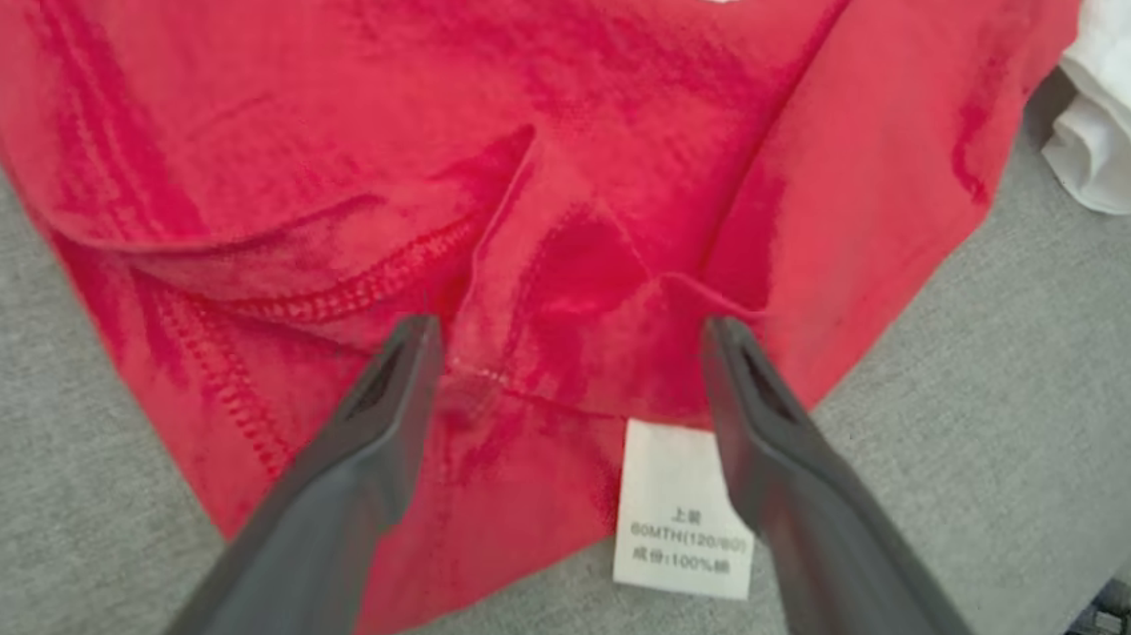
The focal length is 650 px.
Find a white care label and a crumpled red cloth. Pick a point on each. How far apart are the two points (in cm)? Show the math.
White care label: pixel (681, 510), depth ≈ 12.7 cm
Crumpled red cloth: pixel (565, 296), depth ≈ 13.5 cm
Gap in the image plane ≈ 4.8 cm
Depth gap = 13.5 - 12.7 = 0.8 cm
Distance = √(gap in the image plane² + depth gap²) = √(4.8² + 0.8²) = 4.9 cm
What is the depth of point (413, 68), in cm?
14.2
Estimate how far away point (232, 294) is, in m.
0.115
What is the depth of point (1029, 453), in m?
0.181
